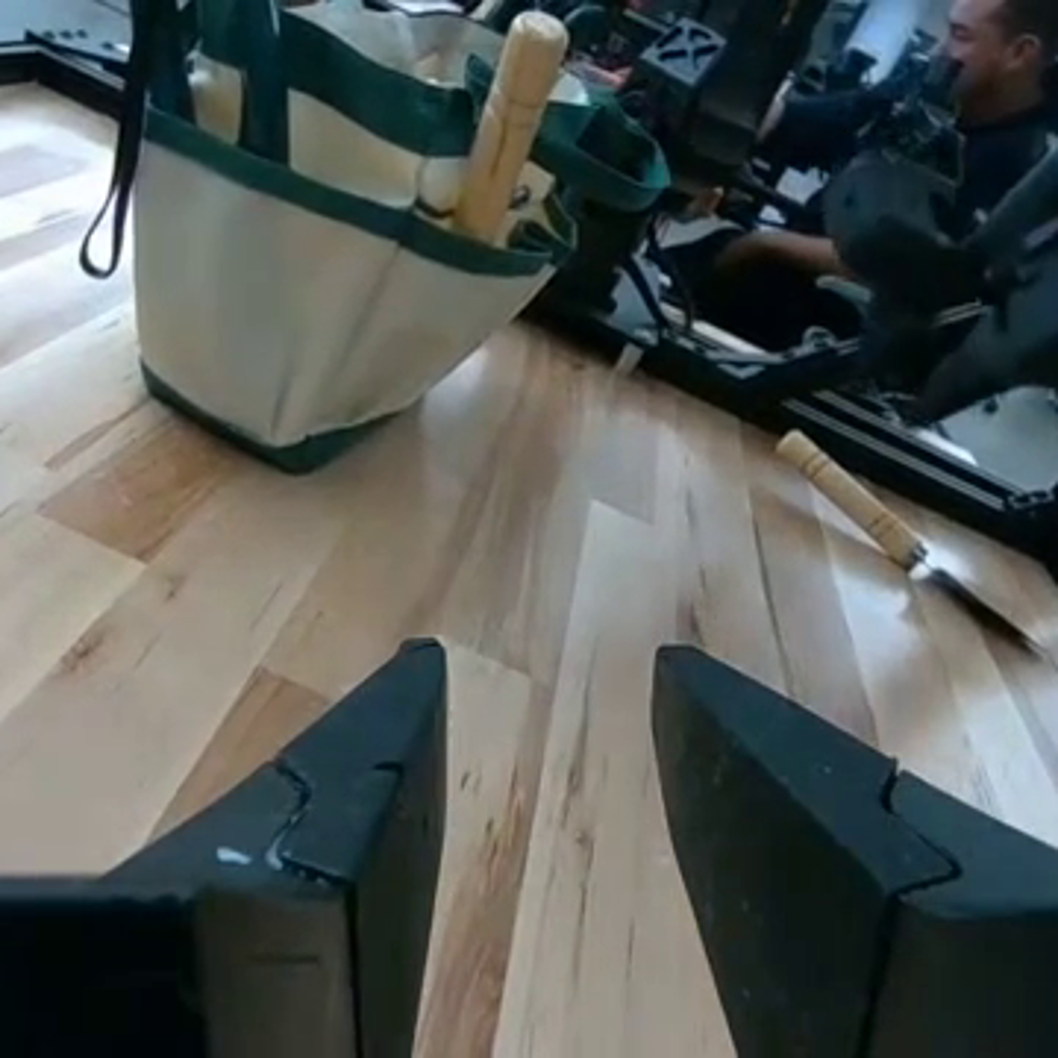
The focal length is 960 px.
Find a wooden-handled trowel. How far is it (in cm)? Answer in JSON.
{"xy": [900, 542], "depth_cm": 52.5}
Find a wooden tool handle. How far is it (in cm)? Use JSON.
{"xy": [800, 454], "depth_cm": 56.6}
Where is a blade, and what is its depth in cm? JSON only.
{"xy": [959, 589], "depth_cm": 52.5}
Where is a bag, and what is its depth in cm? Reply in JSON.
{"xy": [324, 298], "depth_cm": 31.3}
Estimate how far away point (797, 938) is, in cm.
7.0
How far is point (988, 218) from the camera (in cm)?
44.3
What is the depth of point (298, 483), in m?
0.355
